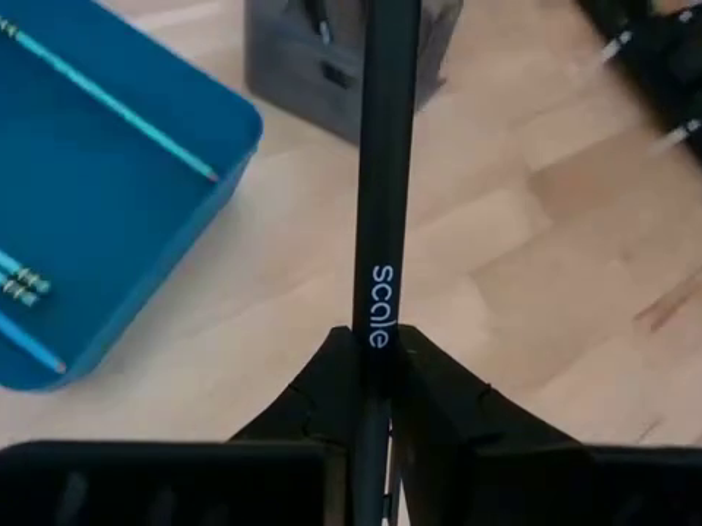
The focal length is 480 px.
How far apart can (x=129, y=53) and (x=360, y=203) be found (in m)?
0.25

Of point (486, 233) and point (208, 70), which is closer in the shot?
point (208, 70)

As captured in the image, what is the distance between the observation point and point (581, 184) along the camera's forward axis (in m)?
0.43

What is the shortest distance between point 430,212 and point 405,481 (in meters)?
0.30

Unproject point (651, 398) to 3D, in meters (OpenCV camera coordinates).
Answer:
(0.226, 0.102, 0.371)

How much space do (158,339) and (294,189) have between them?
0.452 feet

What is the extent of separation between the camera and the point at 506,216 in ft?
1.27

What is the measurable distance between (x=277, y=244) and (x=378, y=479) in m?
0.23

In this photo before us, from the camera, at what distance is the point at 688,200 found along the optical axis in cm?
46.5

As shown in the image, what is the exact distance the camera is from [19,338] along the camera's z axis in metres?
0.24

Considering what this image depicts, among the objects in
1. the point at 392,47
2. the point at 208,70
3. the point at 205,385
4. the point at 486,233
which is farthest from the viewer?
the point at 486,233

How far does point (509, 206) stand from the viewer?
15.45 inches

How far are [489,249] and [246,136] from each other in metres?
0.20

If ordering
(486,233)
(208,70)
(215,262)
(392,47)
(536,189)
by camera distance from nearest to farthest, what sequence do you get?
1. (392,47)
2. (215,262)
3. (208,70)
4. (486,233)
5. (536,189)

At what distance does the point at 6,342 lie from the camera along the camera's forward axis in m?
0.24

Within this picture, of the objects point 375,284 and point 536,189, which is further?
point 536,189

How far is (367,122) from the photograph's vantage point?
0.289 feet

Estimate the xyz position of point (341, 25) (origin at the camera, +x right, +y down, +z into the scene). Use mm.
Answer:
(-9, -200, 398)

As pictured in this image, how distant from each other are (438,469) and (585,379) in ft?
1.11

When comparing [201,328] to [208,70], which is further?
[208,70]

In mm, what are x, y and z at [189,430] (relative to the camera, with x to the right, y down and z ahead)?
(-91, 94, 258)

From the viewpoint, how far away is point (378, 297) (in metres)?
0.10

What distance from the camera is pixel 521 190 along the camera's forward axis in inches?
15.86
